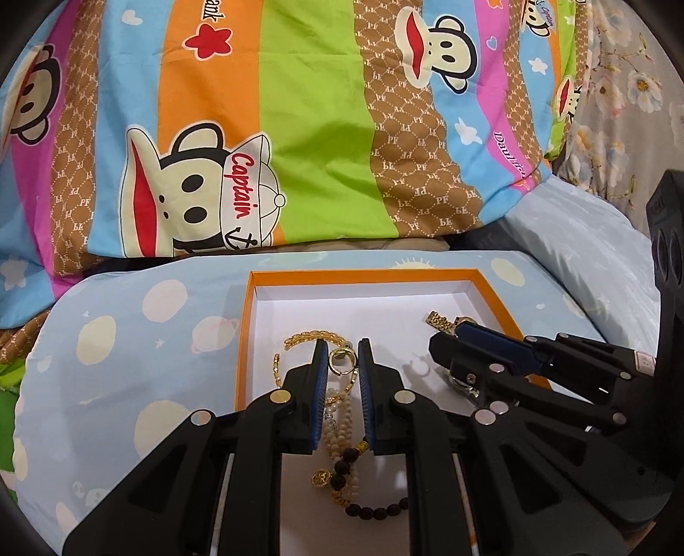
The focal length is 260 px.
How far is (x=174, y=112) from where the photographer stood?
0.703ft

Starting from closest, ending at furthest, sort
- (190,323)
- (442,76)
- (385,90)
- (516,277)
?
(190,323), (516,277), (385,90), (442,76)

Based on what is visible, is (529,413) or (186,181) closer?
(529,413)

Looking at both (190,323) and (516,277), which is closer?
(190,323)

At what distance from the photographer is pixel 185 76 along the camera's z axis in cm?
20.4

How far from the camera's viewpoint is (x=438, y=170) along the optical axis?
34.4 centimetres

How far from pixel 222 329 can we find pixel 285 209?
0.591 ft

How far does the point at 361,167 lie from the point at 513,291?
0.827ft

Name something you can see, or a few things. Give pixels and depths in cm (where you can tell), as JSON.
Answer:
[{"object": "small gold hoop earring", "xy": [341, 362]}, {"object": "striped cartoon monkey blanket", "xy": [299, 128], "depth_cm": 28.4}]

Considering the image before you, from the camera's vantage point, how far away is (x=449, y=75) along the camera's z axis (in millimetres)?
350

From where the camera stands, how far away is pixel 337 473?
105 mm

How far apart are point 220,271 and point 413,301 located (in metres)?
0.179

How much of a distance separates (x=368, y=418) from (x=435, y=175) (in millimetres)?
341

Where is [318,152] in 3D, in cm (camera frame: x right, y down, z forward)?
(-3.0, -16.0, 30.9)

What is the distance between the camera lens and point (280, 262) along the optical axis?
251mm

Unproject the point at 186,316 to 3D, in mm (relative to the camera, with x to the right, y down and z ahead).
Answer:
(-126, 32, 186)

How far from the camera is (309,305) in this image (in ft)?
0.689

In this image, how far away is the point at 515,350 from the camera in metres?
0.113
